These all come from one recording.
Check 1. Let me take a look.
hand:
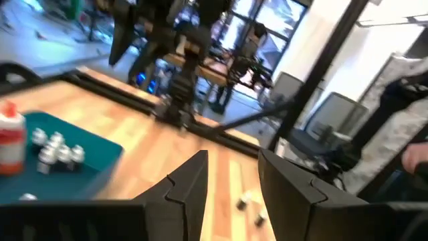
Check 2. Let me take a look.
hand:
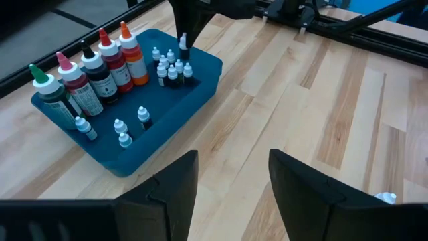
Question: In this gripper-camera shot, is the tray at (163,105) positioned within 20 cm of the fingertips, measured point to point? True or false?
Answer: False

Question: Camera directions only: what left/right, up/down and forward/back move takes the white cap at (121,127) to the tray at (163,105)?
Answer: Right: 4.4 cm / up: 4.1 cm / forward: 8.5 cm

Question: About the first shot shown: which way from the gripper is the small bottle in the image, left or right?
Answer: Left

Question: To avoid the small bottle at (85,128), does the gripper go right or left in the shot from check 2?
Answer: Right

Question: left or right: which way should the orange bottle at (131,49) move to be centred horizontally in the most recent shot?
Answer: Right

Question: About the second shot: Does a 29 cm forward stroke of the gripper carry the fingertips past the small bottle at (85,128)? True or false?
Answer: True

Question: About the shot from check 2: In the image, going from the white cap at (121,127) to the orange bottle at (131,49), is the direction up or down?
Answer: Up

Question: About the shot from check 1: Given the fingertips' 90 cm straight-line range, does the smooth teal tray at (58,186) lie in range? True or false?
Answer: True

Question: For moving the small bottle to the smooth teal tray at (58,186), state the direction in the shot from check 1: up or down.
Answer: Down

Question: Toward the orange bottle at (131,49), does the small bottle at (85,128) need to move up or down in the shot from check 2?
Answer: Up

